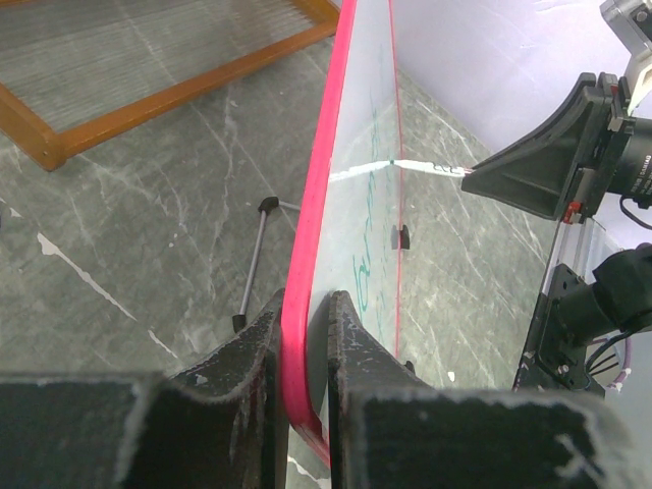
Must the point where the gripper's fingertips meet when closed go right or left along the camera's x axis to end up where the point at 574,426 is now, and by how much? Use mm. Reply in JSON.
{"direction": "right", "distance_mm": 23}

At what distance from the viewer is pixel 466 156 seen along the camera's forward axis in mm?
682

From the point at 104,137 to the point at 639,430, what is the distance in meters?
0.68

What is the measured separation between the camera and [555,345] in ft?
1.76

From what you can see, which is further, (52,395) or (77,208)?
(77,208)

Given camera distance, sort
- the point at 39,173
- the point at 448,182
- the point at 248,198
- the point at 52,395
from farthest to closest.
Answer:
the point at 448,182 > the point at 248,198 > the point at 39,173 > the point at 52,395

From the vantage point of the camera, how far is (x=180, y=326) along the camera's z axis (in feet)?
1.13

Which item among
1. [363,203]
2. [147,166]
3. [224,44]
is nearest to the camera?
[363,203]

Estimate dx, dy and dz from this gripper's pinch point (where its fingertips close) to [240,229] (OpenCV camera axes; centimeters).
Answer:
(-7.6, -3.2, 26.8)

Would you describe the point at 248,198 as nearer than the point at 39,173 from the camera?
No

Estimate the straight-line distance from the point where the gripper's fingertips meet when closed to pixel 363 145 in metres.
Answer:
0.08

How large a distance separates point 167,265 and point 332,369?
31.1 cm

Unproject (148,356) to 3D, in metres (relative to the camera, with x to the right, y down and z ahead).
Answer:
(-0.131, 0.082, 0.323)

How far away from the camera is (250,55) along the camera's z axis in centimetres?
54.2

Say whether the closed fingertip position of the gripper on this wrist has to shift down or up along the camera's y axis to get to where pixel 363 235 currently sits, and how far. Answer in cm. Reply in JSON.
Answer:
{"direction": "up", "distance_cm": 2.2}

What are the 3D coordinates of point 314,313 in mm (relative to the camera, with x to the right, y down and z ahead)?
(-3, 18, 115)

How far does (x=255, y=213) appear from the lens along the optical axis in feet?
1.42

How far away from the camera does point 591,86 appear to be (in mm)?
312

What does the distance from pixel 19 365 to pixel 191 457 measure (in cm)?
31.4

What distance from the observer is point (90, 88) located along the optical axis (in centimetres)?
42.0

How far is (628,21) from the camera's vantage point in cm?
26.3

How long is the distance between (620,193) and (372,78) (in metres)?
0.22

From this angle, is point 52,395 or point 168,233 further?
point 168,233

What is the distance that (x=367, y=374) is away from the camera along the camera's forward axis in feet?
0.26

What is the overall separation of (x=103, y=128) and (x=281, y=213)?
6.99 inches

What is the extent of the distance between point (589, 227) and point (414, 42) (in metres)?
0.44

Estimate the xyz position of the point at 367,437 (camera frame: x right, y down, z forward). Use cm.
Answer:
(0.3, 1.4, 3.2)
